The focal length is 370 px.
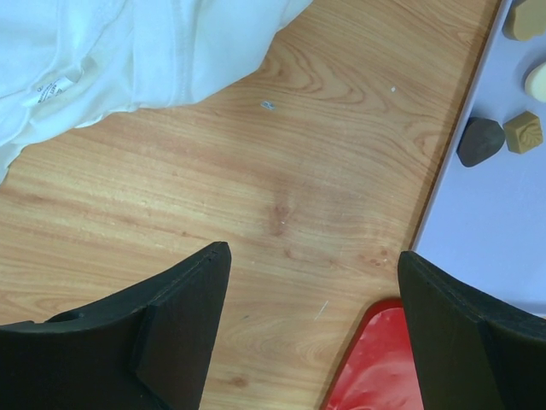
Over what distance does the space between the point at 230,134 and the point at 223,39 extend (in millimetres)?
77

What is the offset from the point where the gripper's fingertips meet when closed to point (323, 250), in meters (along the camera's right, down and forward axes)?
(0.024, 0.015, 0.136)

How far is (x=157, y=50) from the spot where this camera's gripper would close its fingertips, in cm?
11.1

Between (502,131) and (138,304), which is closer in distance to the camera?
(138,304)

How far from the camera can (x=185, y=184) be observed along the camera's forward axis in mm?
254

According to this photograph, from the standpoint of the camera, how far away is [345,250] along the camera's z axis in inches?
11.26

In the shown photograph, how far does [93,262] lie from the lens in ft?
0.899

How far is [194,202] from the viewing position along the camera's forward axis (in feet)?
0.851

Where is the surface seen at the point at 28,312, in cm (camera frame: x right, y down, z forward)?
(-17.7, 7.8, 28.7)

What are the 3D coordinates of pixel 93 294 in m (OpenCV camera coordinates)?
(-0.131, 0.066, 0.285)

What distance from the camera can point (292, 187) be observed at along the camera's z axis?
260mm

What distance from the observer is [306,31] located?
0.218m

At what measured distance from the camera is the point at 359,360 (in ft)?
1.086

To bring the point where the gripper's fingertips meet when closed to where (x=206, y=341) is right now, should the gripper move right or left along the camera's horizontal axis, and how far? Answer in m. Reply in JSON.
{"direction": "left", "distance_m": 0.038}

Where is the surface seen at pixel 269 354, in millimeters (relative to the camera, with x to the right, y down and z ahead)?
(-3, 132, 325)

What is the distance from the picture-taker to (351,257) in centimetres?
28.9

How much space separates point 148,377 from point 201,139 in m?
0.179

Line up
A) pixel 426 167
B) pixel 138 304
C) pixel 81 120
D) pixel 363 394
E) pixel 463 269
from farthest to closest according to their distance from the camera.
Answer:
pixel 363 394
pixel 463 269
pixel 426 167
pixel 81 120
pixel 138 304

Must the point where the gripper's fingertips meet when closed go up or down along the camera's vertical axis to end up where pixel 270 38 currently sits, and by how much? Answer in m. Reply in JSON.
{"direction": "up", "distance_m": 0.097}

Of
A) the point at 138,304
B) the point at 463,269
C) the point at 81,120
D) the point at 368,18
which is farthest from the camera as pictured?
the point at 463,269

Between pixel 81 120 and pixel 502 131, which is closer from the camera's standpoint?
pixel 81 120

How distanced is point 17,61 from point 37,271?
143mm

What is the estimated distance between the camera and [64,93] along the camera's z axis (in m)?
0.179

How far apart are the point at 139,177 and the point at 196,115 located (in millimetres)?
56

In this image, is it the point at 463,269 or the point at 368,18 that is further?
the point at 463,269

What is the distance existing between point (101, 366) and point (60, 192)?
217 millimetres

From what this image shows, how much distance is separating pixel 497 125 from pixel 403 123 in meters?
0.061
